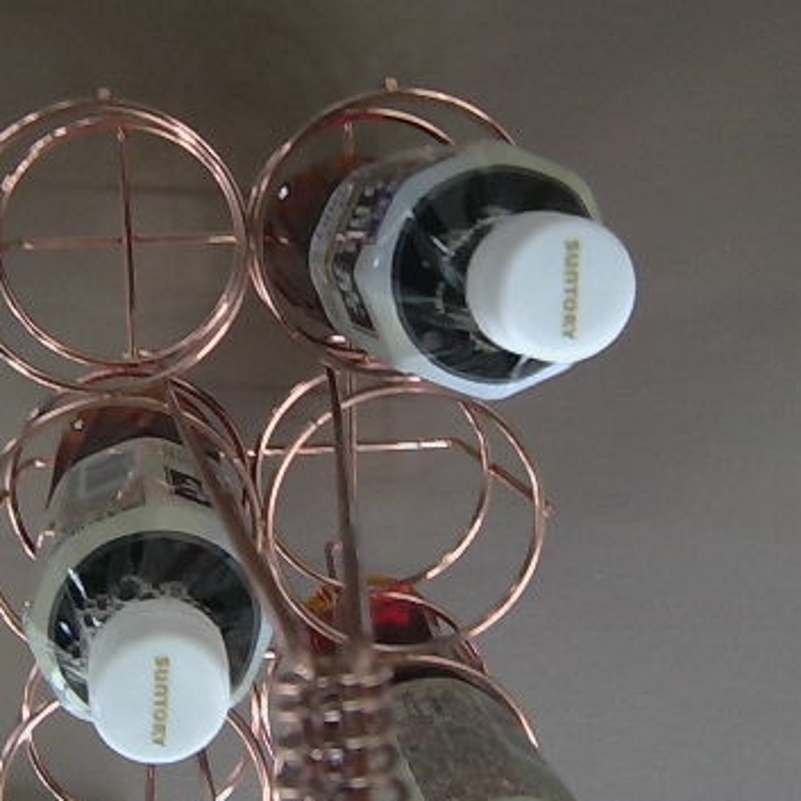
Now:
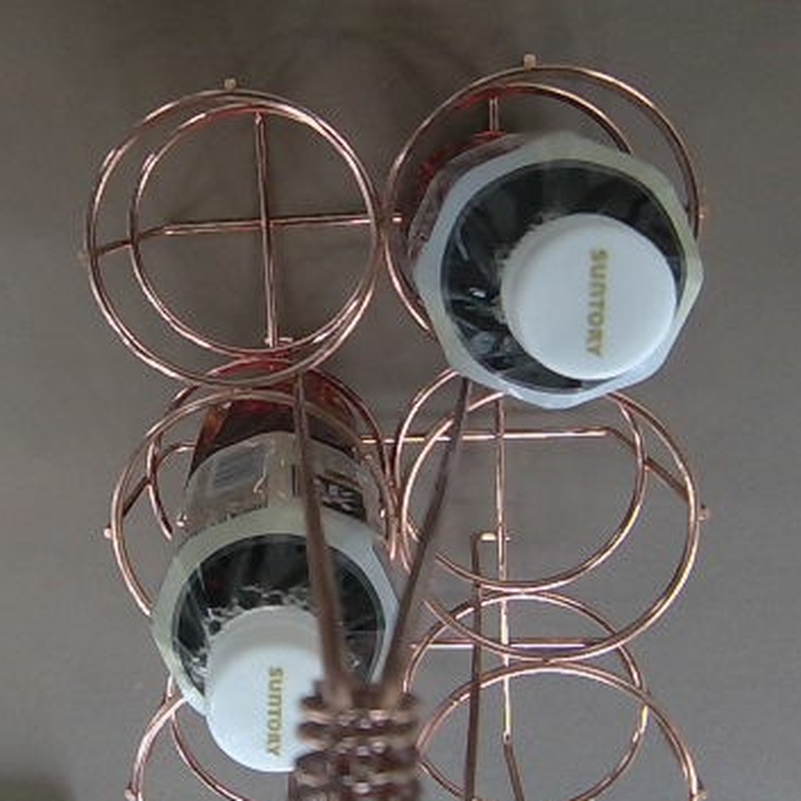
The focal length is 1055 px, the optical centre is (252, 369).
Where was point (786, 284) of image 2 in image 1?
out of view
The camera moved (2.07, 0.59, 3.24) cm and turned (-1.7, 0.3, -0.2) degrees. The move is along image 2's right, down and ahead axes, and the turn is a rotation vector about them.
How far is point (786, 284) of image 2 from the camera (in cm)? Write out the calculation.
In image 1: out of view, so can't triangulate
Estimated depth ~ 40.3 cm
